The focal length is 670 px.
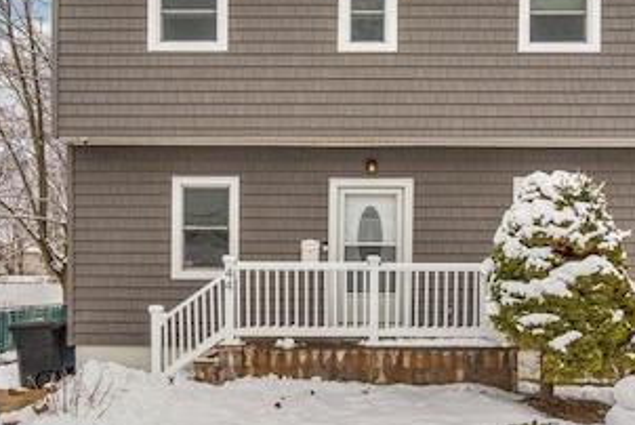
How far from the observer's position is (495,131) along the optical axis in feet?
27.6

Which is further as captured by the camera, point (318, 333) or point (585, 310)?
point (318, 333)

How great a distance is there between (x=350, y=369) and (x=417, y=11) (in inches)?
181

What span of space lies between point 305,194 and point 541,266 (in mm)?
3418

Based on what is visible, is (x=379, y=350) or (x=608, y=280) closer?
(x=608, y=280)

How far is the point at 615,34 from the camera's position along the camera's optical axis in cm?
840

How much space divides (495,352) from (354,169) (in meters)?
2.97

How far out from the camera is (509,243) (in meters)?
6.93

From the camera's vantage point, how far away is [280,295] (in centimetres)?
878

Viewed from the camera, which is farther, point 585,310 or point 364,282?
point 364,282

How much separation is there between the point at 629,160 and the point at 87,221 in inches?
286

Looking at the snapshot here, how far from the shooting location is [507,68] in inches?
333

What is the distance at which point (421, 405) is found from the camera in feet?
22.6

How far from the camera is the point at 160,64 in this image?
28.5 ft

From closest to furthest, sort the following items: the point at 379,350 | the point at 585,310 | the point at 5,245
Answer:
the point at 585,310
the point at 379,350
the point at 5,245

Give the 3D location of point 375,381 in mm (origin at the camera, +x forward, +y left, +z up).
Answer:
(7773, -689, -1983)

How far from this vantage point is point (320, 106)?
8543mm

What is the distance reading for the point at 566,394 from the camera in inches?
309

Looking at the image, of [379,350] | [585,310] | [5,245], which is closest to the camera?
[585,310]

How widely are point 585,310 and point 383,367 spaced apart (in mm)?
2452

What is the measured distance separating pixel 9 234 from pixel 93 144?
862cm

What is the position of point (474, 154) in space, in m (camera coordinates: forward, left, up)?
(8.87, -2.11, 0.77)

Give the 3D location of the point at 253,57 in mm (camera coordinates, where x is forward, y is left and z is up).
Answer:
(8638, 811, 1989)
